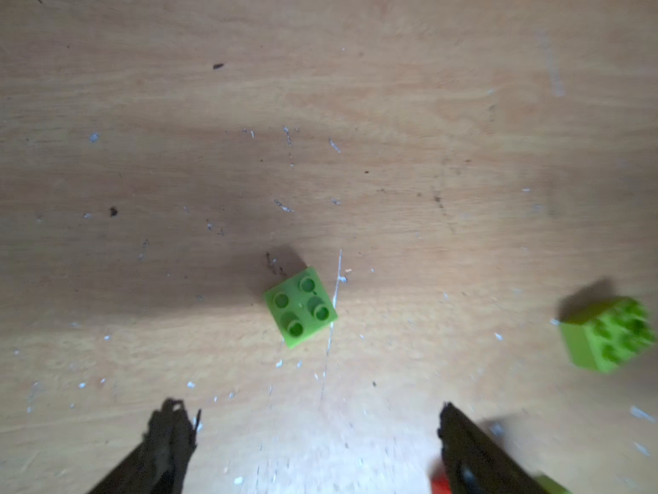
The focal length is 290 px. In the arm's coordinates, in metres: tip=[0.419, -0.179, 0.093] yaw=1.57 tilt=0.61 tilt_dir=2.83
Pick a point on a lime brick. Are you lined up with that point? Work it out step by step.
Lime brick: pixel (301, 306)
Where the gripper would land if it went straight down: (282, 364)
Offset right in the picture ≈ 0.008 m
Offset up in the picture ≈ 0.033 m
Picture right, in the arm's axes = (cos(yaw), sin(yaw)) = (cos(1.57), sin(1.57)) = (0.001, 1.000)
Picture up, in the arm's axes = (-sin(yaw), cos(yaw)) = (-1.000, 0.001)
Move = offset right × picture right + offset up × picture up = 0.008 × (0.001, 1.000) + 0.033 × (-1.000, 0.001) = (-0.033, 0.008) m
Goal = tip + move = (0.419, -0.179) + (-0.033, 0.008) = (0.386, -0.171) m
Length of the move = √((-0.033)² + 0.008²) = 0.034 m
Lined up (within 0.02 m)? 0.034 ≥ 0.02, so no
